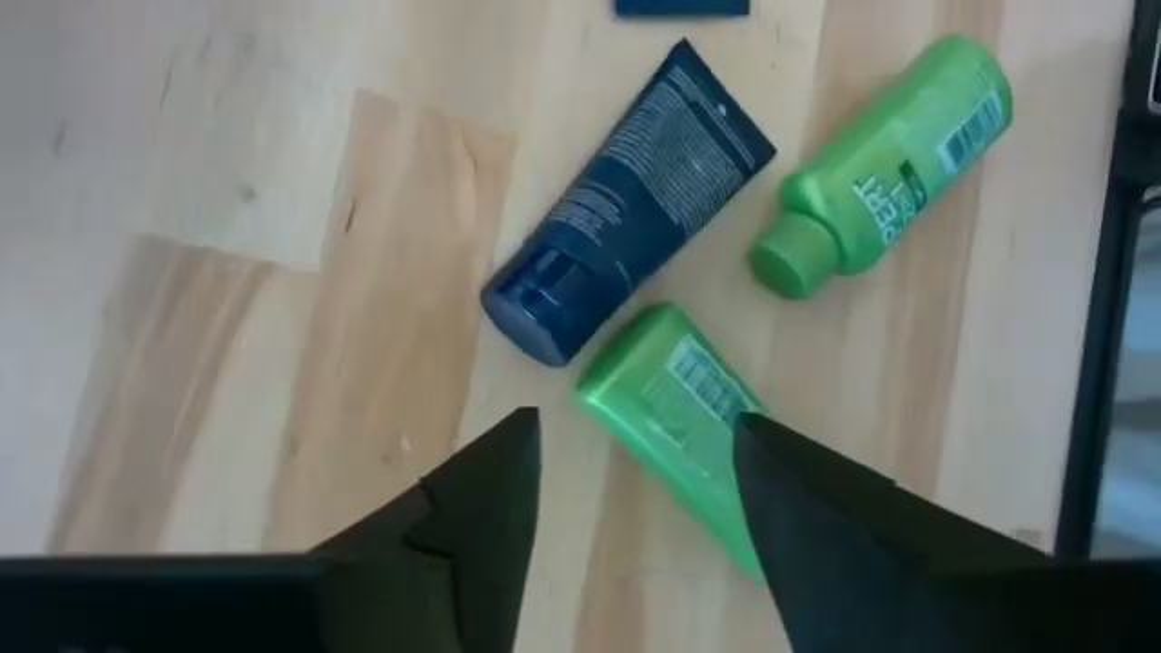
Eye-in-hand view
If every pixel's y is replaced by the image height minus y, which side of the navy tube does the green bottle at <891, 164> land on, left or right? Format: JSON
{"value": "right"}
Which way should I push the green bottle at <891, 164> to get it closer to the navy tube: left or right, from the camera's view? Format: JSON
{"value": "left"}
